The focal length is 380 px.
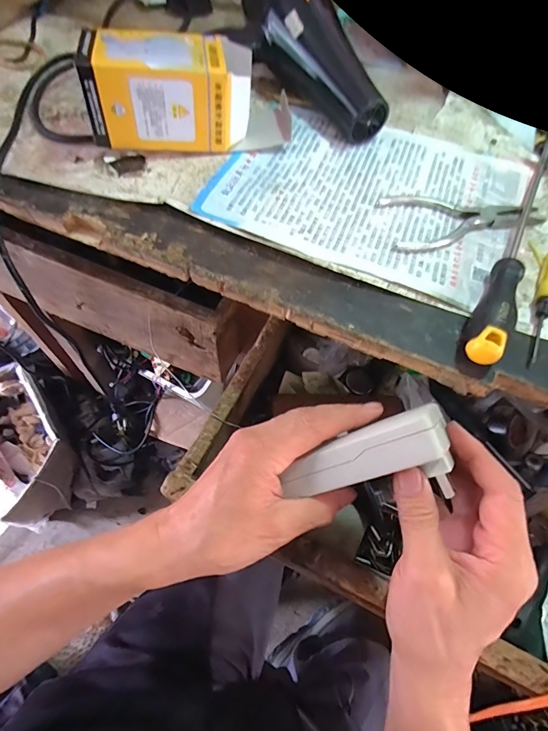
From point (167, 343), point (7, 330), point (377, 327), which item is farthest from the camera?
point (7, 330)

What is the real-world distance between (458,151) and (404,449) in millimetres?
334

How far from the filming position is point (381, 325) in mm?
291

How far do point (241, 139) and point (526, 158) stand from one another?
0.945ft

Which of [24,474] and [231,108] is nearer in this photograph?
[231,108]

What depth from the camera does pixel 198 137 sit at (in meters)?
0.352

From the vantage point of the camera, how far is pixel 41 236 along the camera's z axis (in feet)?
1.449

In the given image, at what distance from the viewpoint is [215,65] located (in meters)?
0.313

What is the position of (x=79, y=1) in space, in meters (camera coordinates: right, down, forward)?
(-0.252, -0.471, 0.493)

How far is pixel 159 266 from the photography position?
1.024ft

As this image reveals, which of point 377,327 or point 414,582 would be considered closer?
point 414,582

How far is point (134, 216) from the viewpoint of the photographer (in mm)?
325

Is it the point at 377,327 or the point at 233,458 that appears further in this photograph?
the point at 377,327

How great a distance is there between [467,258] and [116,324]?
0.378 m

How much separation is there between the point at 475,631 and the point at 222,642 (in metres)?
0.330

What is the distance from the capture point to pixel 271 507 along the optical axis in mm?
245

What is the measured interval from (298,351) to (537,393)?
8.91 inches

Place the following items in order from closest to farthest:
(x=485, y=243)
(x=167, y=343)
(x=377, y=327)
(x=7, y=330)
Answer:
1. (x=377, y=327)
2. (x=485, y=243)
3. (x=167, y=343)
4. (x=7, y=330)

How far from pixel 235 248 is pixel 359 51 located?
35.6 centimetres

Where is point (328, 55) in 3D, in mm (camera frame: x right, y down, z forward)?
(53, -300, 369)

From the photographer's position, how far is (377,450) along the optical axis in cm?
23.3

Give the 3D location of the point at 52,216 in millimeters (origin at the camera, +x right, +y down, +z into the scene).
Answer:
(-186, -125, 321)

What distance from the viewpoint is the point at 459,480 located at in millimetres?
276
